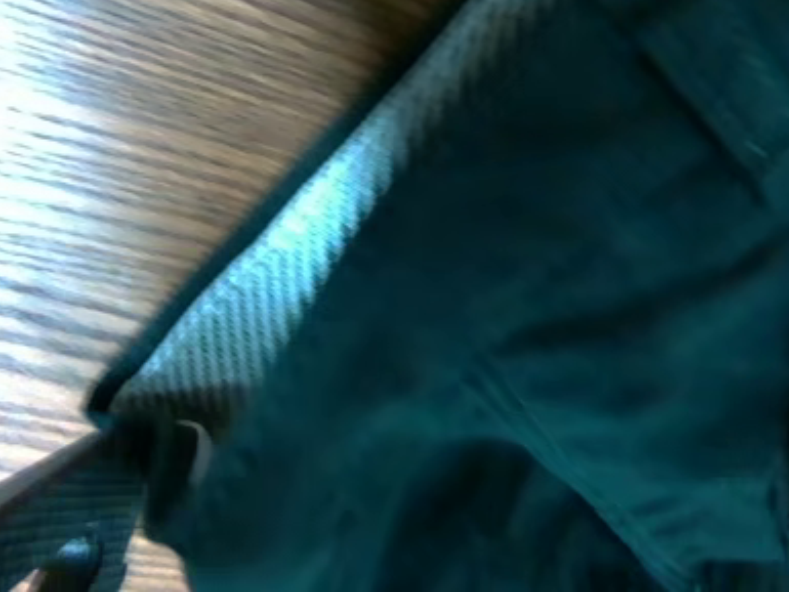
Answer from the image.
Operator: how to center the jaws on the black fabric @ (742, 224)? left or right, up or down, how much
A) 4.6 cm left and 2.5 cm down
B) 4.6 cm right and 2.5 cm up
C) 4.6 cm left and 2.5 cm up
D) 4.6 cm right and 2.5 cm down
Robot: B
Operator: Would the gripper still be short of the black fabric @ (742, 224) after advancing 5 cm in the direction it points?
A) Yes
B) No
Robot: B
